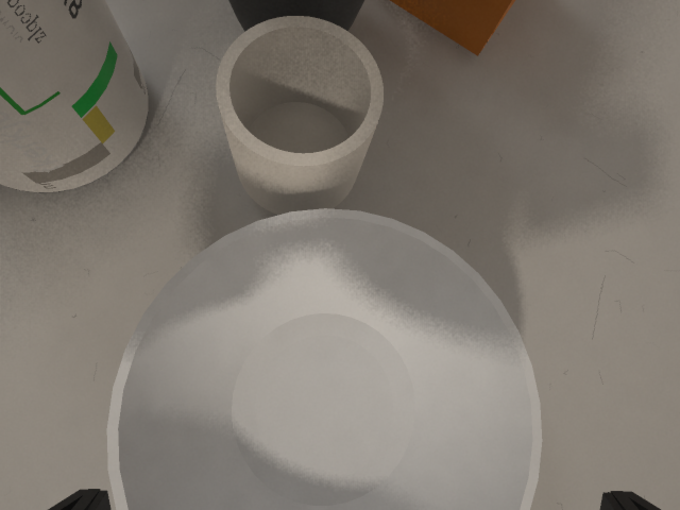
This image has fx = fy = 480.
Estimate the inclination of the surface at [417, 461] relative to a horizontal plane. 37°.
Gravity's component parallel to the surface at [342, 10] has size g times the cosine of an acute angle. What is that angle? 8°.
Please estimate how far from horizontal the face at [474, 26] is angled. 90°.
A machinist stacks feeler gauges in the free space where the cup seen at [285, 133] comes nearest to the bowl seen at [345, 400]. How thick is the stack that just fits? 1.0 centimetres.
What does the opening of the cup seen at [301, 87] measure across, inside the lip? 4.4 centimetres.
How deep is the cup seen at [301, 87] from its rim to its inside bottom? 4.5 centimetres.
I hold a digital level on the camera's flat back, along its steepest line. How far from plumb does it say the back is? 76°.
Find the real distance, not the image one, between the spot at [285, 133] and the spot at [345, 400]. 10.8 centimetres.
